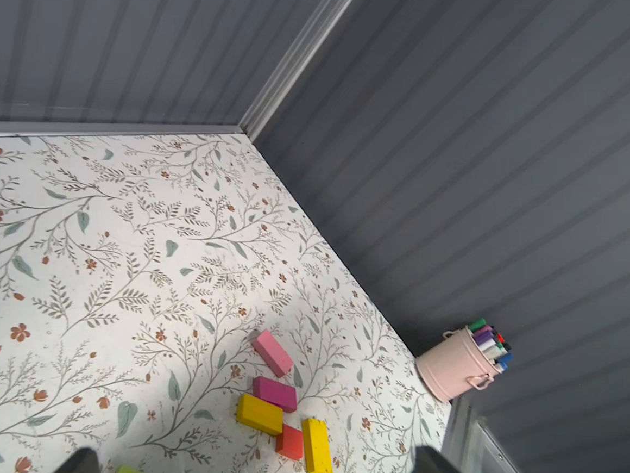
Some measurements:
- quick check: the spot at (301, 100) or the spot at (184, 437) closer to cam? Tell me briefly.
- The spot at (184, 437), it seems.
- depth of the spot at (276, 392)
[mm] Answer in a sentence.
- Its depth is about 458 millimeters.
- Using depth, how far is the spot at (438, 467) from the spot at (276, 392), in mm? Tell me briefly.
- Around 404 millimeters, point to point.
